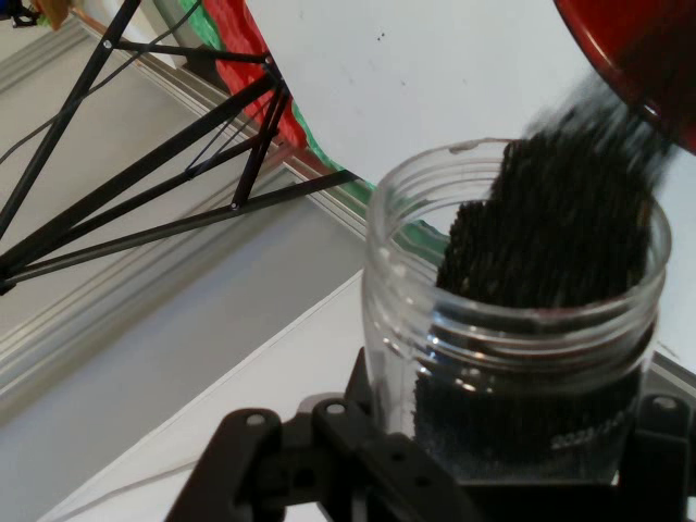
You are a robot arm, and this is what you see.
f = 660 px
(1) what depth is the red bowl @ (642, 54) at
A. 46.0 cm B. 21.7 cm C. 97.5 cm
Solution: B
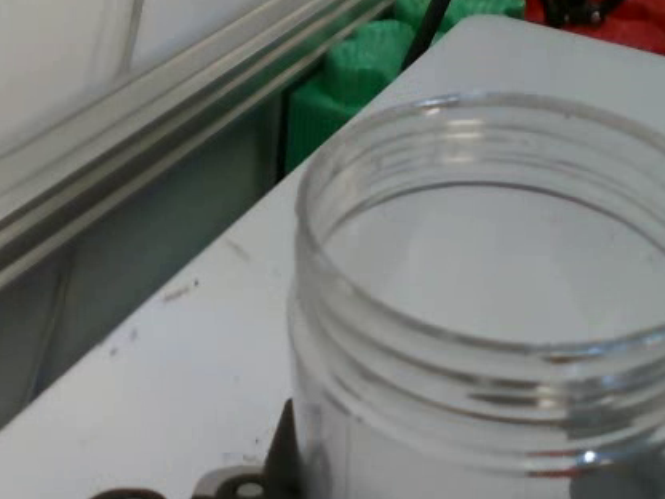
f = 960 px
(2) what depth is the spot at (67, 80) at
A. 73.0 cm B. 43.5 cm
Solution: A
